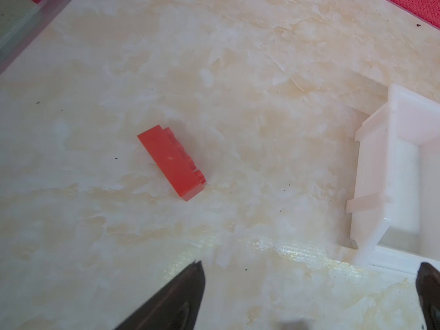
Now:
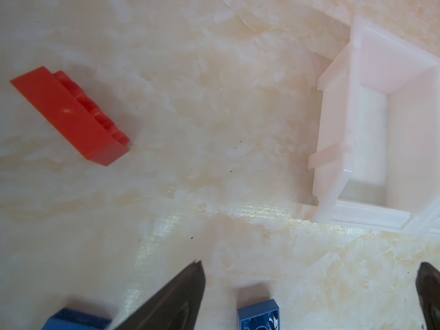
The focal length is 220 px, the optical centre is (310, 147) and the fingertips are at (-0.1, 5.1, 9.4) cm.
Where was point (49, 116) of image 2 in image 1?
[158, 162]
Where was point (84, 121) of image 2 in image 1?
[180, 166]
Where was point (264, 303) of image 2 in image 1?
out of view
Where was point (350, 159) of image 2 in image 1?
[390, 208]
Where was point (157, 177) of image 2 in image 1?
[222, 213]
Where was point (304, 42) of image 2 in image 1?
[344, 99]
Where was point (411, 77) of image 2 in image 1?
out of view
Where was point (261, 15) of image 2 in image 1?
[309, 78]
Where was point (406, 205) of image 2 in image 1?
out of view
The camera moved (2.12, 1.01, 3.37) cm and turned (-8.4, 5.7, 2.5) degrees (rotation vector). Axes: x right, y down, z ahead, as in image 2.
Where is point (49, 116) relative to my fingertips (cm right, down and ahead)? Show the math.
In image 1: (158, 162)
Lens distortion: small
With the camera's turn undone = (158, 162) rotated by (8.4, -5.7, -2.5) degrees = (124, 137)
Shift in x = 124 - 49 = 75 px
Pixels from centre = 124 - 310 = -186 px
Depth = (focal length · move right - pixels from centre · move ahead) / shift = (220 · 2.12 - (-186) · 3.37) / 75 = (466.4 - (-626.82)) / 75 = 1093.22 / 75 = 14.6 cm
Right of the camera = (x - centre x) · depth / focal length = (49 - 310) · 14.6 / 220 = -17.3 cm
Down from the camera = (y - centre y) · depth / focal length = (116 - 147) · 14.6 / 220 = -2.1 cm
From the fingertips = (right, down, depth) - fingertips = (-17.3, -2.1, 14.6) - (-0.1, 5.1, 9.4) = (-17.2, -7.2, 5.2) cm
Would closing now pinch that exact spot? no
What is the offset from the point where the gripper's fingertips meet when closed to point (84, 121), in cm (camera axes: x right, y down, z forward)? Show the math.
In image 1: (180, 166)
Lens distortion: small
With the camera's turn undone = (180, 166) rotated by (8.4, -5.7, -2.5) degrees = (149, 140)
Shift in x = 149 - 84 = 65 px
Pixels from centre = 149 - 310 = -161 px
Depth = (focal length · move right - pixels from centre · move ahead) / shift = (220 · 2.12 - (-161) · 3.37) / 65 = (466.4 - (-542.57)) / 65 = 1008.97 / 65 = 15.5 cm
Right of the camera = (x - centre x) · depth / focal length = (84 - 310) · 15.5 / 220 = -15.9 cm
Down from the camera = (y - centre y) · depth / focal length = (121 - 147) · 15.5 / 220 = -1.8 cm
From the fingertips = (right, down, depth) - fingertips = (-15.9, -1.8, 15.5) - (-0.1, 5.1, 9.4) = (-15.8, -6.9, 6.1) cm
Would closing now pinch that exact spot? no
